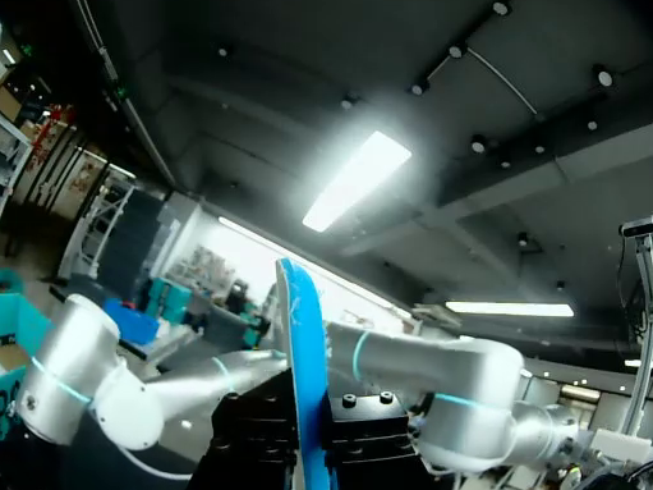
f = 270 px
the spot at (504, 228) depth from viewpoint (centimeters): 256.1
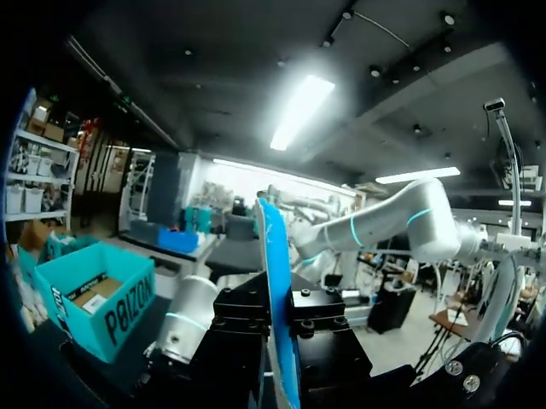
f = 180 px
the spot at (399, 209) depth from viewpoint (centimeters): 33.1
